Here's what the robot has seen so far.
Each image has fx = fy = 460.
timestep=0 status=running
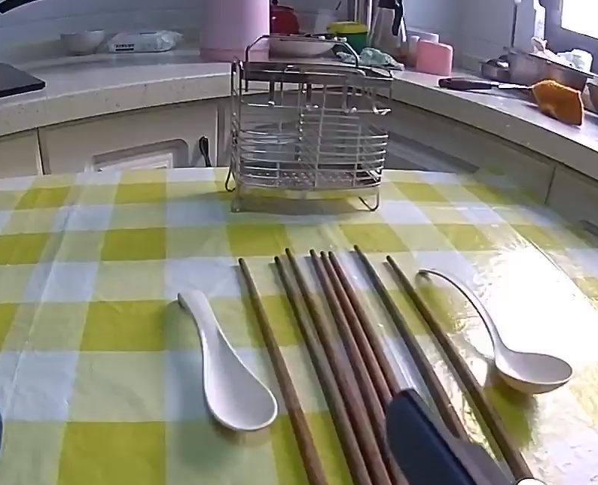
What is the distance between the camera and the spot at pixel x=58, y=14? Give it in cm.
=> In camera coordinates, the spot at pixel x=58, y=14 has a depth of 96.8 cm.
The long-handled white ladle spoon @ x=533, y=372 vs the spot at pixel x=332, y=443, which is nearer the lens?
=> Weighing the long-handled white ladle spoon @ x=533, y=372 against the spot at pixel x=332, y=443 for camera distance, the nearer is the spot at pixel x=332, y=443.
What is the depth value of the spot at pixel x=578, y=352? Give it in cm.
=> By my estimate, the spot at pixel x=578, y=352 is 33.7 cm from the camera.
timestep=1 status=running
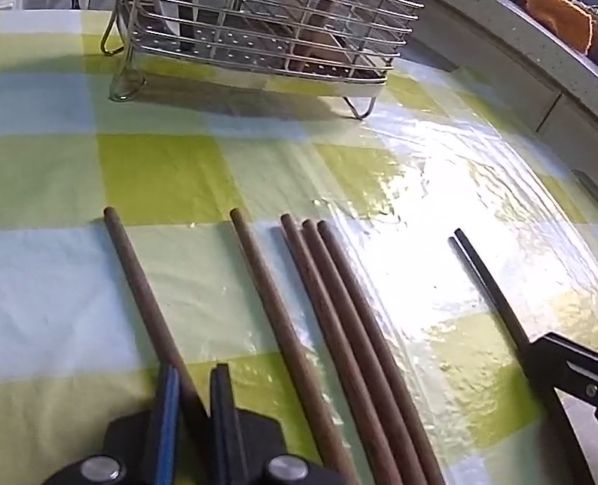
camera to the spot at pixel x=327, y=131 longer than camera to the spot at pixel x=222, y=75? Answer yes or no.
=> Yes
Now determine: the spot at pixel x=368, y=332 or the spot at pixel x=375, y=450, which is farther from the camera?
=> Given the spot at pixel x=368, y=332 and the spot at pixel x=375, y=450, the farther one from the lens is the spot at pixel x=368, y=332.
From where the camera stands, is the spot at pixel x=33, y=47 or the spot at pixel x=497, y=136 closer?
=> The spot at pixel x=33, y=47 and the spot at pixel x=497, y=136 differ in depth, and the closer of them is the spot at pixel x=33, y=47.
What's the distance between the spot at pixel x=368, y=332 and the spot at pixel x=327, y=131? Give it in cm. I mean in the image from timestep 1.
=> The real-world distance between the spot at pixel x=368, y=332 and the spot at pixel x=327, y=131 is approximately 13.8 cm.
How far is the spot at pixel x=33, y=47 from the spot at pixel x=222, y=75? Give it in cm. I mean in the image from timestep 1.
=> In the real scene, the spot at pixel x=33, y=47 and the spot at pixel x=222, y=75 are separated by 12.4 cm, point to point.
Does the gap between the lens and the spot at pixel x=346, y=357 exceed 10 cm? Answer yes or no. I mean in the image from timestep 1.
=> Yes
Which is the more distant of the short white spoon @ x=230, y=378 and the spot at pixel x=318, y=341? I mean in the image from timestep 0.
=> Comparing the spot at pixel x=318, y=341 and the short white spoon @ x=230, y=378, the more distant object is the spot at pixel x=318, y=341.
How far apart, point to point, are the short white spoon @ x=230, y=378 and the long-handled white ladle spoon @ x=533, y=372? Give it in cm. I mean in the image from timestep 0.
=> From the short white spoon @ x=230, y=378 to the long-handled white ladle spoon @ x=533, y=372 it is 21.1 cm.
